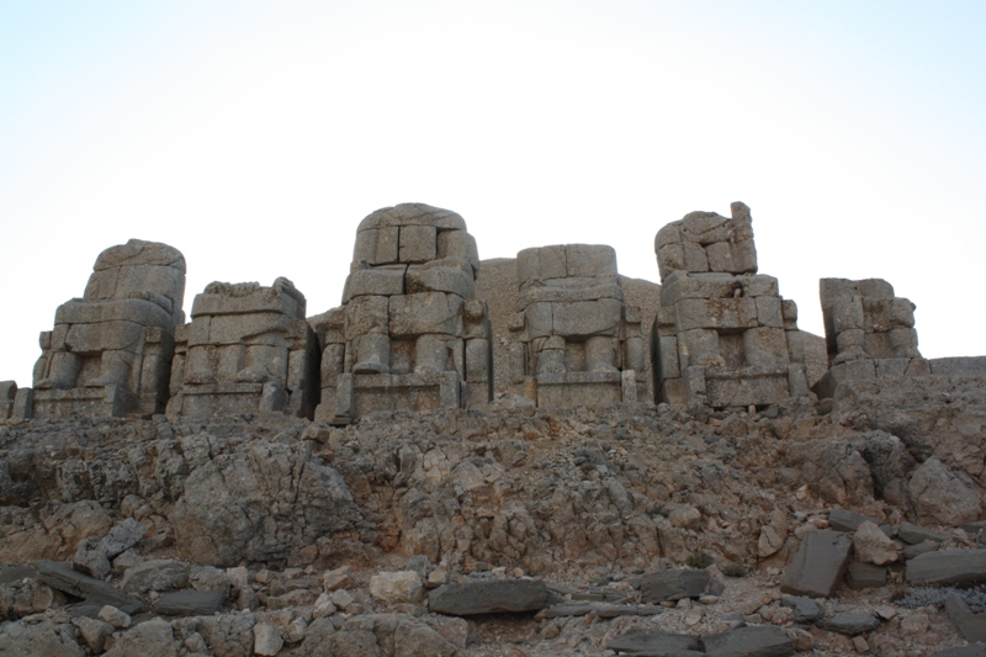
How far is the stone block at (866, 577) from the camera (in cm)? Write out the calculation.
Opposite edges: (845, 576), (886, 576)
True span ≈ 31.5 cm
Span in pixels = 886 − 845 = 41 px
Focal length ≈ 890 px
Depth = focal length × true span / span in pixels = 890 × 31.5 / 41 = 683.8 cm
